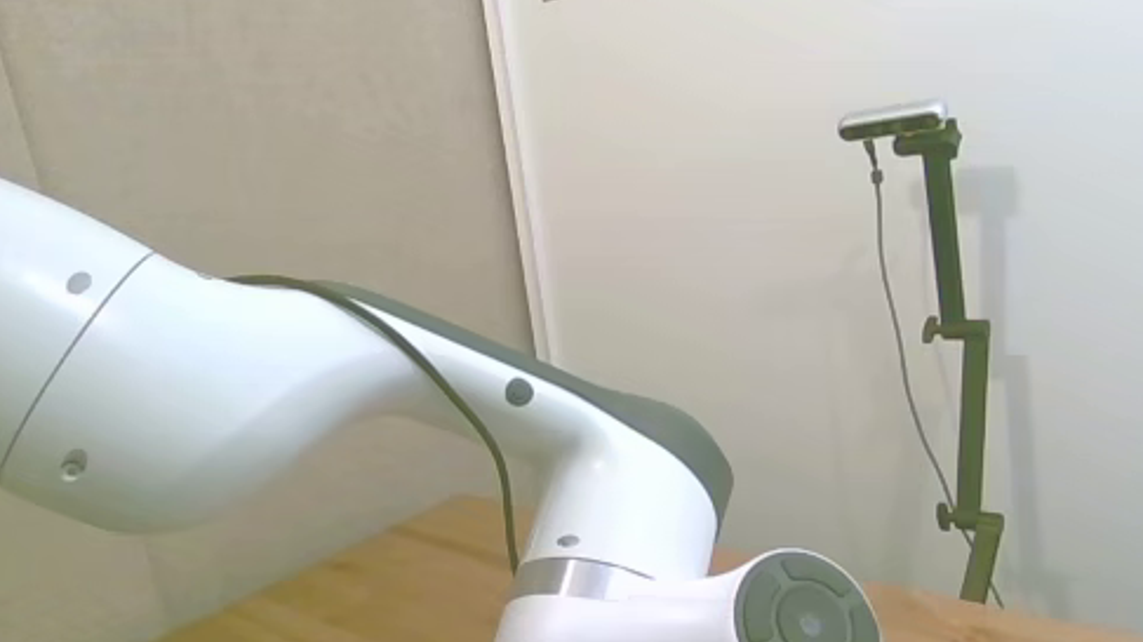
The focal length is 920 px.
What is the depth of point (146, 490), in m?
0.339
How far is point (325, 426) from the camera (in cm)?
39.0
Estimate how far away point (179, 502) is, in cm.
34.7
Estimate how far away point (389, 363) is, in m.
0.410
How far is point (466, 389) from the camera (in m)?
0.442
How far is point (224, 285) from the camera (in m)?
0.378
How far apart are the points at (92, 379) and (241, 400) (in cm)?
5.0
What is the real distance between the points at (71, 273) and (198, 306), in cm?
4.4
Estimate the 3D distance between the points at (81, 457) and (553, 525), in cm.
21.0
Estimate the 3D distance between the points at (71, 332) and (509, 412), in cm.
19.5
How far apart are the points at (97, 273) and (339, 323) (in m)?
0.095
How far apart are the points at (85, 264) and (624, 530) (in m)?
0.252
